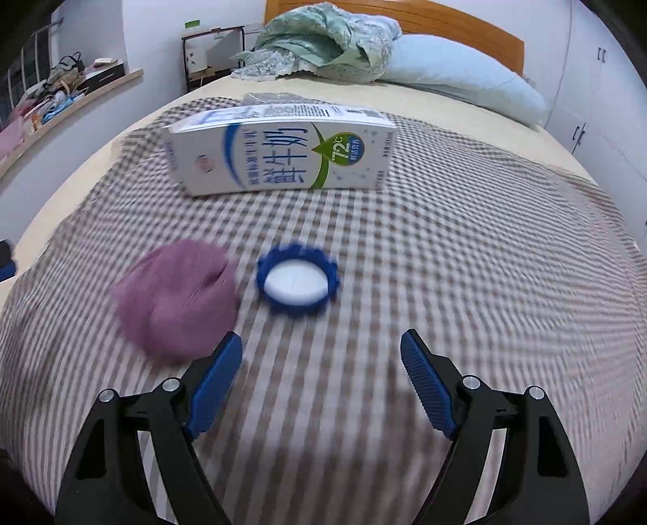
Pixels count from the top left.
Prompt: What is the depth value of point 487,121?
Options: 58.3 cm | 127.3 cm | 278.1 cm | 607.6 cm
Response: 58.3 cm

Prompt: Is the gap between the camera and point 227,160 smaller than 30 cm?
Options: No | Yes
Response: Yes

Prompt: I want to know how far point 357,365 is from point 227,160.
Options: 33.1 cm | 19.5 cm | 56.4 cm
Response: 19.5 cm

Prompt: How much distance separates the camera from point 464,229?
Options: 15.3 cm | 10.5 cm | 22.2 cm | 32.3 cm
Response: 22.2 cm

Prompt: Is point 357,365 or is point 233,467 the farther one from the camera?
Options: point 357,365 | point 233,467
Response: point 357,365

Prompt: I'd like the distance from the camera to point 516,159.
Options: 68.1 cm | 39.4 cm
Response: 39.4 cm

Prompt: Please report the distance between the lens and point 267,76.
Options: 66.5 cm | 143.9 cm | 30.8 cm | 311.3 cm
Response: 66.5 cm

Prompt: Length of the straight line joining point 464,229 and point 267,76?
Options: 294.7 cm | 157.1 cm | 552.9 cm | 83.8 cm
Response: 83.8 cm

